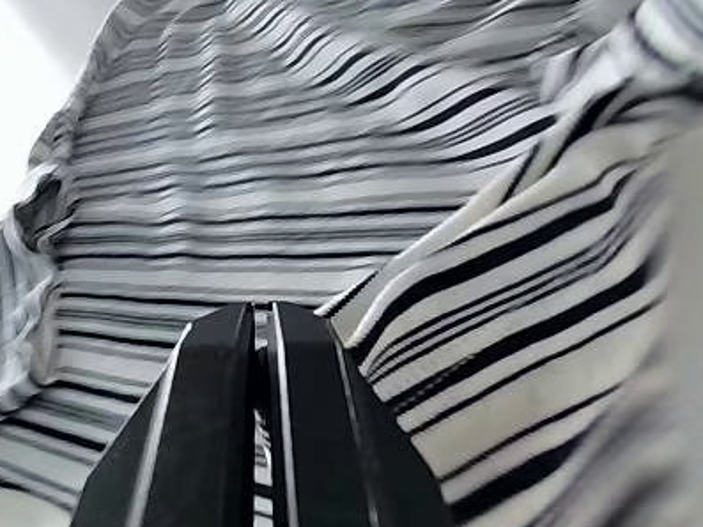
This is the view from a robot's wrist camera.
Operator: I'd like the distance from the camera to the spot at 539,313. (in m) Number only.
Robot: 0.139
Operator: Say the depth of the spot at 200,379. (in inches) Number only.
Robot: 2.7
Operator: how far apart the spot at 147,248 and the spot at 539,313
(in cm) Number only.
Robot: 15.6
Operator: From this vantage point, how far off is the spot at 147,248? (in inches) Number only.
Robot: 8.7
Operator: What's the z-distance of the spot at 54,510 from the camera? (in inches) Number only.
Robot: 6.3
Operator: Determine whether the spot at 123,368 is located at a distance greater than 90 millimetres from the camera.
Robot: Yes.
